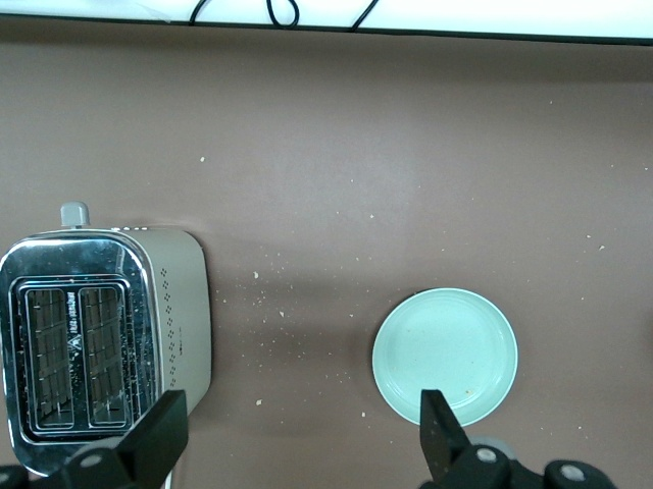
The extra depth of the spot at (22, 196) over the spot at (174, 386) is 13 cm.
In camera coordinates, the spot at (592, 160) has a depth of 54 cm.
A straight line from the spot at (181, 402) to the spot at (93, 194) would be 51 cm long.
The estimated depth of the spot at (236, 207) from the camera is 55 cm.
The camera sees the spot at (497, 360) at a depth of 55 cm.
